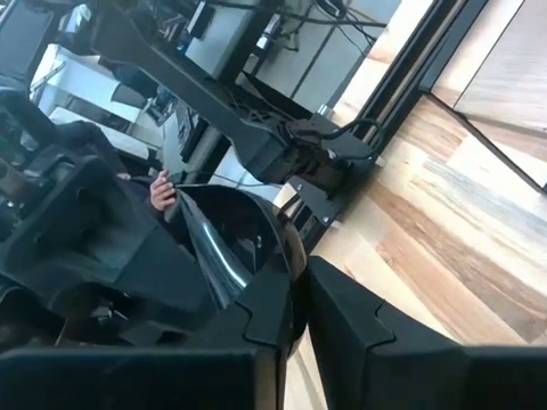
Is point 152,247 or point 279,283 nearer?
point 279,283

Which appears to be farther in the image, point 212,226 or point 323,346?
point 212,226

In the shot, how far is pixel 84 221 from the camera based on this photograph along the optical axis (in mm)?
155

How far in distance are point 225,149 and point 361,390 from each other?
97.9cm

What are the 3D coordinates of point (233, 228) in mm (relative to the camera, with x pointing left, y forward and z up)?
(13, 120, -8)

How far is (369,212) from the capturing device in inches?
19.58

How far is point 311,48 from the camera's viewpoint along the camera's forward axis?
2.403 m

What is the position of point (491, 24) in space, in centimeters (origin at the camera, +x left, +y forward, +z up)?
(-26.2, 44.9, 21.7)

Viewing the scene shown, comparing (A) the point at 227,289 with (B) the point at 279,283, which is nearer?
(B) the point at 279,283

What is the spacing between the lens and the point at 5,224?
14.1cm

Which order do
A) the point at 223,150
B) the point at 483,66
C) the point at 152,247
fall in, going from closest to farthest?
the point at 152,247 → the point at 483,66 → the point at 223,150

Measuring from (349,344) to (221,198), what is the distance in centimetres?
7.0

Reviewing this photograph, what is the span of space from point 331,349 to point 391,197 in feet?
1.387

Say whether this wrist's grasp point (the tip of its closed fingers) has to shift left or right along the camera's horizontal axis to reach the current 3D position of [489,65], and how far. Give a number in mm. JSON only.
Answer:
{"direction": "right", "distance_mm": 133}

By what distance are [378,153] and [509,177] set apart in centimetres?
18.3

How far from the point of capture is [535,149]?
0.352m

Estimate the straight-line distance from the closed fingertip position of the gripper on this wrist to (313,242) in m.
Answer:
0.461

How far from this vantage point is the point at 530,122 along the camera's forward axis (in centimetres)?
20.7

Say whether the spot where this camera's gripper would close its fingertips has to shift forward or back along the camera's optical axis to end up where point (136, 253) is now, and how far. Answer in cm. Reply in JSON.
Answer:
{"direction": "forward", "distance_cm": 3.9}

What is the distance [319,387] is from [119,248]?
1.264ft

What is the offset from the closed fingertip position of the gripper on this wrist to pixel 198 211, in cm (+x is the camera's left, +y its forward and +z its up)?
(3.3, 1.8, 1.6)

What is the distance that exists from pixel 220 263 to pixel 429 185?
379mm

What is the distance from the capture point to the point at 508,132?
379mm

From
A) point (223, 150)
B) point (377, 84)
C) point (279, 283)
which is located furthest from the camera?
point (223, 150)

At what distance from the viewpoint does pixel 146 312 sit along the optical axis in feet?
0.630

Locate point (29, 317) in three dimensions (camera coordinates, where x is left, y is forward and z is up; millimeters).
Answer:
(120, 177, -55)

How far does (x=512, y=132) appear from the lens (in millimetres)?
376
